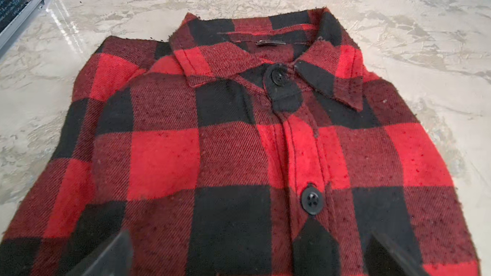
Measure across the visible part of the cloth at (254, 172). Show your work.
Physical size ≈ 23.9 cm
Opposite edges: (37, 180), (445, 165)
Size in the image = √((445 − 37)² + (180 − 165)²) = 408 px
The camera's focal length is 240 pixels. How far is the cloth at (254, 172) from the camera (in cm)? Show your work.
Distance from the camera = focal length × physical size ÷ size in the image = 240 × 23.9 ÷ 408 = 14.1 cm
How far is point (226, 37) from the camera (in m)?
0.22
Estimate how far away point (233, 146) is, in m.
0.14
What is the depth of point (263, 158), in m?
0.14
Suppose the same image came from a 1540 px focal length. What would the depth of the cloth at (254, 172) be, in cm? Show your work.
Distance from the camera = focal length × physical size ÷ size in the image = 1540 × 23.9 ÷ 408 = 90.2 cm
